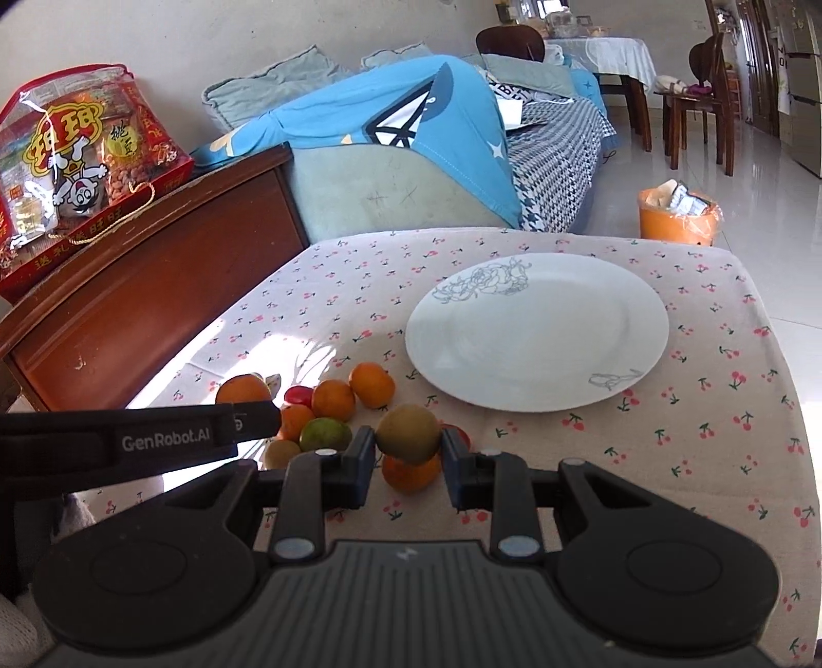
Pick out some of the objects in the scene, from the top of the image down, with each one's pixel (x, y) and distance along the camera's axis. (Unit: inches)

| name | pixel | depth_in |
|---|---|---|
| brown wooden chair | [521, 41] | 57.4 |
| light green pillow | [383, 57] | 38.1 |
| light green pillow | [541, 76] | 54.2 |
| light green pillow | [231, 102] | 24.3 |
| blue blanket | [439, 108] | 14.6 |
| orange trash bin | [656, 223] | 24.8 |
| white plate | [546, 332] | 11.0 |
| orange fruit | [370, 382] | 10.1 |
| red fruit | [296, 394] | 10.9 |
| orange fruit | [335, 399] | 10.0 |
| orange fruit | [294, 418] | 9.8 |
| green fruit | [322, 432] | 9.0 |
| green fruit | [410, 434] | 5.0 |
| green fruit | [278, 453] | 9.0 |
| orange fruit | [405, 478] | 7.8 |

